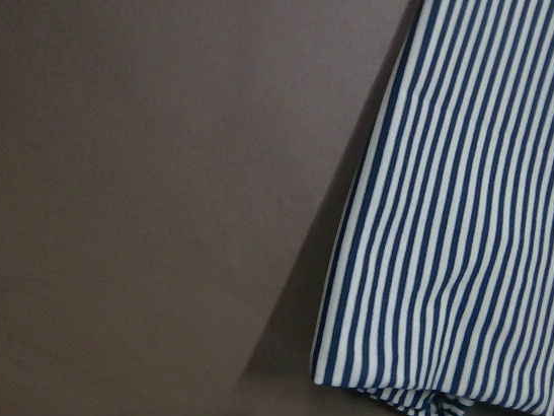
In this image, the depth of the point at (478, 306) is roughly 8.1 in.
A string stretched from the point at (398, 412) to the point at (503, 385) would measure 1.9 in.
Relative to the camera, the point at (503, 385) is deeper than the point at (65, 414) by 1.4 in.
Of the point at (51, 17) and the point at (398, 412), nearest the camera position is the point at (51, 17).
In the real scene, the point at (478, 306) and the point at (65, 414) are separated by 6.7 in, point to point.
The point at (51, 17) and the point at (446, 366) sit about 7.8 in from each other.
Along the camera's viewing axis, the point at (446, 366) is 7.9 in out.
